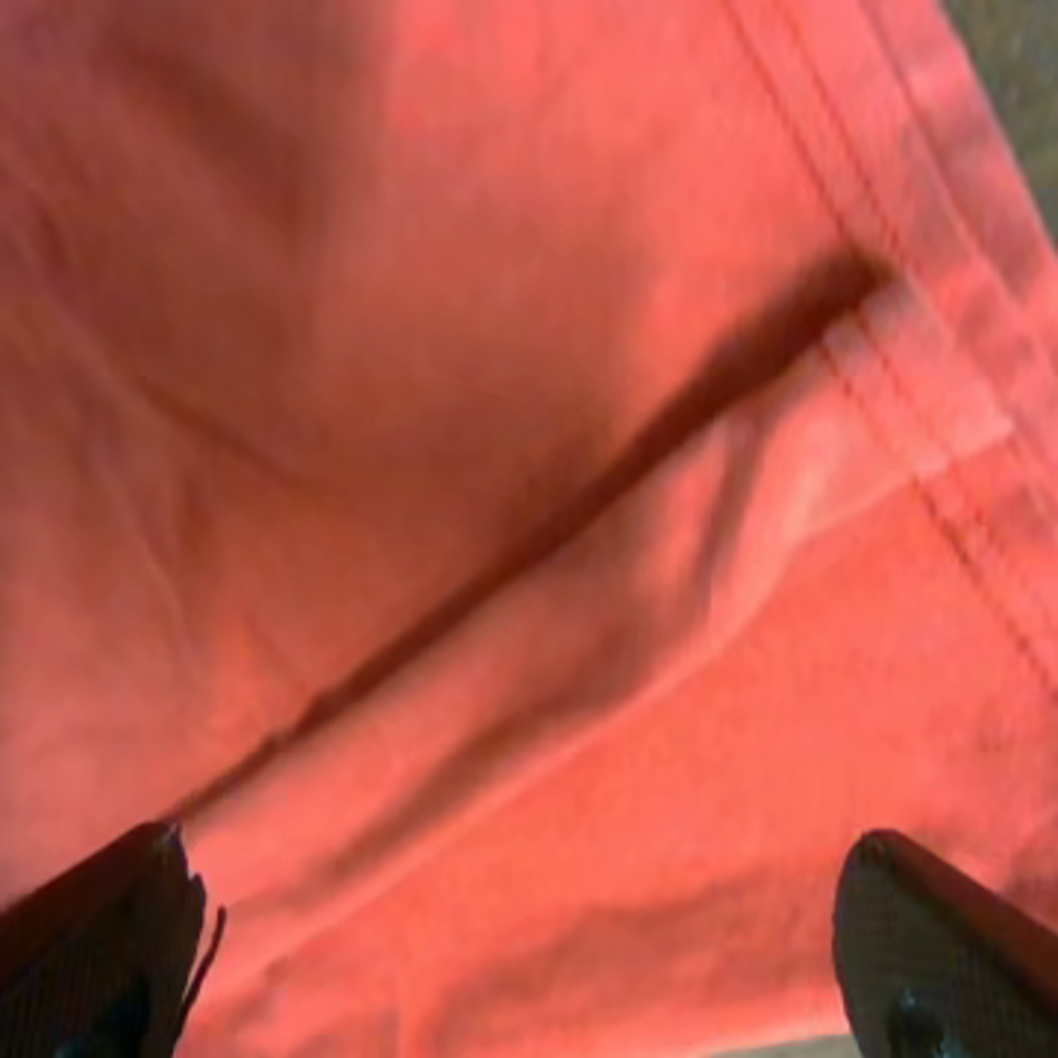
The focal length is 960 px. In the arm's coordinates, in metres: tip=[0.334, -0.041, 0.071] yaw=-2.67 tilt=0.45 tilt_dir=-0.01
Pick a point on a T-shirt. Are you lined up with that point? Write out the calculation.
T-shirt: at (368, 436)
Where the gripper would land: (698, 631)
Offset right in the picture ≈ -0.066 m
Offset up in the picture ≈ 0.030 m
Picture right, in the arm's axes = (cos(yaw), sin(yaw)) = (cos(-2.67), sin(-2.67)) = (-0.891, -0.454)
Picture up, in the arm's axes = (-sin(yaw), cos(yaw)) = (0.454, -0.891)
Move = offset right × picture right + offset up × picture up = -0.066 × (-0.891, -0.454) + 0.030 × (0.454, -0.891) = (0.072, 0.003) m
New position = tip + move = (0.334, -0.041) + (0.072, 0.003) = (0.406, -0.038) m
Length of the move = √(0.072² + 0.003²) = 0.072 m
Lined up (within 0.02 m)? 0.072 ≥ 0.02, so no
